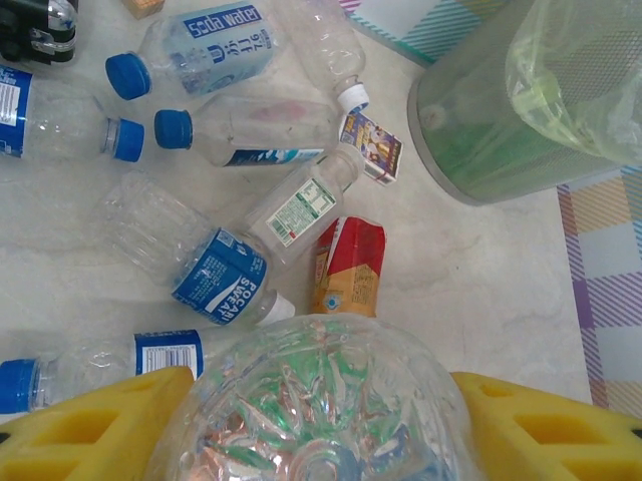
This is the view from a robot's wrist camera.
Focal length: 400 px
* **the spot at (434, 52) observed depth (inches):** 23
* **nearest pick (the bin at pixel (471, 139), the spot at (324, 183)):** spot at (324, 183)
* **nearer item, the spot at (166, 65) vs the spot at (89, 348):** spot at (89, 348)
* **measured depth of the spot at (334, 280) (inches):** 14
